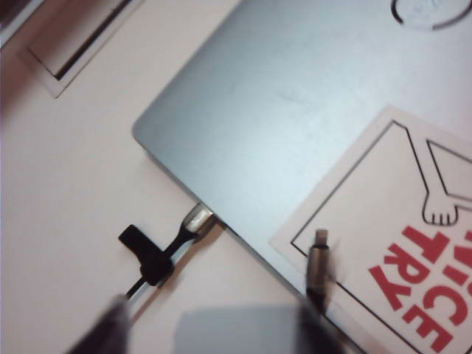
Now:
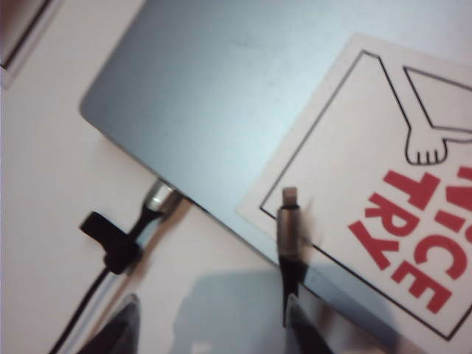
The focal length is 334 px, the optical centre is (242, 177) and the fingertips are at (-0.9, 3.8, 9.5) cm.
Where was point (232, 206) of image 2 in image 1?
[266, 238]
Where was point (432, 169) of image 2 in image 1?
[444, 229]
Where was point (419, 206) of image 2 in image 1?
[430, 259]
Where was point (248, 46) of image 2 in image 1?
[292, 100]
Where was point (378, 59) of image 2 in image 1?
[406, 130]
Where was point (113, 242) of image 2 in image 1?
[149, 255]
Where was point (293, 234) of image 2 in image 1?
[322, 270]
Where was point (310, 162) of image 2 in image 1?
[339, 209]
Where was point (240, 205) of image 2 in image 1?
[274, 238]
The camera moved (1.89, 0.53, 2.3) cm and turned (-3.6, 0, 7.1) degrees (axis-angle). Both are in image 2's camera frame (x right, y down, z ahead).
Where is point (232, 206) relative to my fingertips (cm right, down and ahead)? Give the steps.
Same point in image 1: (266, 238)
Lens distortion: small
Without the rotation = (266, 238) rotated by (3.6, 0, -7.1) degrees = (272, 213)
Shift in x = 272 - 232 = 40 px
Pixels from centre = 272 - 242 = 30 px
Depth = (focal length × move right - pixels from centre × move ahead) / shift = (334 × 1.89 - 30 × 2.3) / 40 = (631.26 - 69) / 40 = 562.26 / 40 = 14.1 cm
Right of the camera = (x - centre x) × depth / focal length = (232 - 242) × 14.1 / 334 = -0.4 cm
Down from the camera = (y - centre y) × depth / focal length = (206 - 177) × 14.1 / 334 = 1.2 cm
From the fingertips = (right, down, depth) - fingertips = (-0.4, 1.2, 14.1) - (-0.9, 3.8, 9.5) = (0.5, -2.6, 4.6) cm
Between the fingers? no
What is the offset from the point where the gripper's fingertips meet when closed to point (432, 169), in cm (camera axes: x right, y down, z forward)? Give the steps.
Same point in image 1: (444, 229)
Lens distortion: small
Without the rotation = (444, 229) rotated by (3.6, 0, -7.1) degrees = (446, 183)
Shift in x = 446 - 432 = 14 px
Pixels from centre = 446 - 242 = 204 px
Depth = (focal length × move right - pixels from centre × move ahead) / shift = (334 × 1.89 - 204 × 2.3) / 14 = (631.26 - 469.2) / 14 = 162.06 / 14 = 11.6 cm
Right of the camera = (x - centre x) × depth / focal length = (432 - 242) × 11.6 / 334 = 6.6 cm
Down from the camera = (y - centre y) × depth / focal length = (169 - 177) × 11.6 / 334 = -0.3 cm
From the fingertips = (right, down, depth) - fingertips = (6.6, -0.3, 11.6) - (-0.9, 3.8, 9.5) = (7.5, -4.1, 2.1) cm
Between the fingers? no
